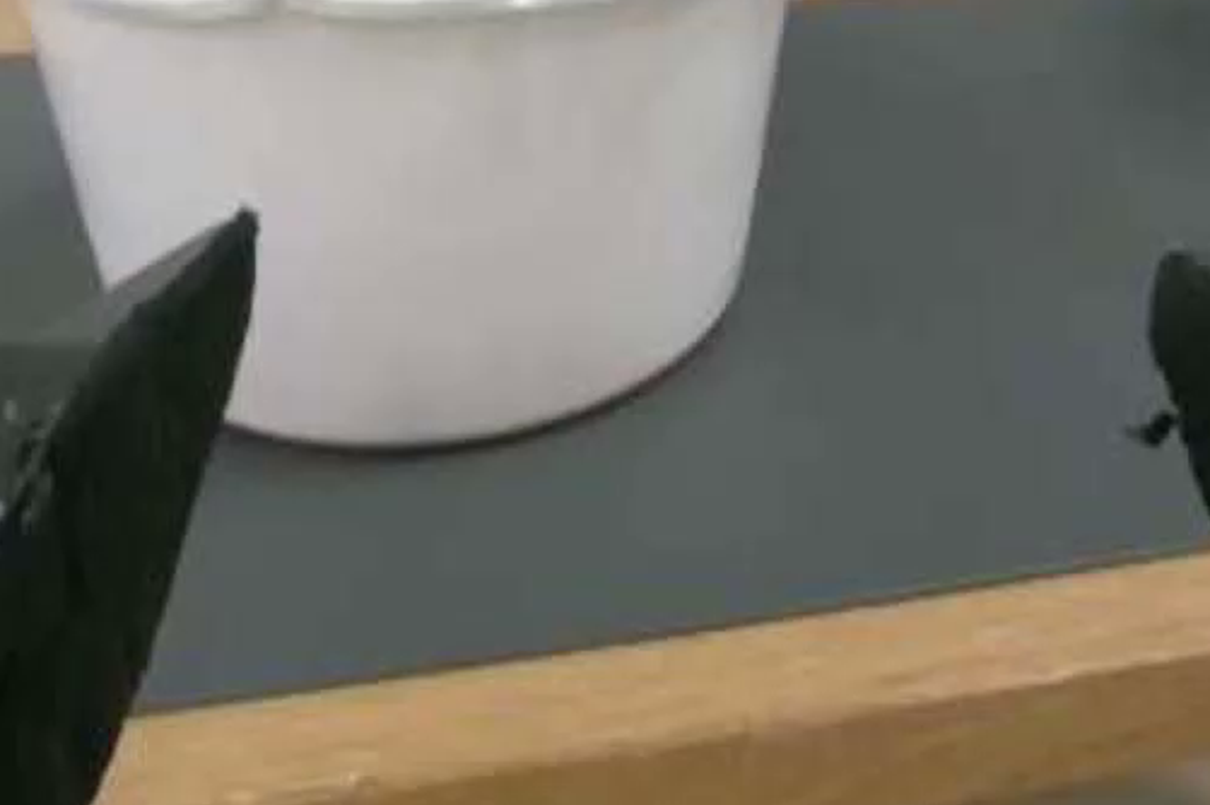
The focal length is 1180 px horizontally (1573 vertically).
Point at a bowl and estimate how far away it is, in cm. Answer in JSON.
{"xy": [418, 116], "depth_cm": 25.0}
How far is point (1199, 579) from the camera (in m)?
0.258
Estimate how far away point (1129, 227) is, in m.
0.389
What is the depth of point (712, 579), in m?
0.259
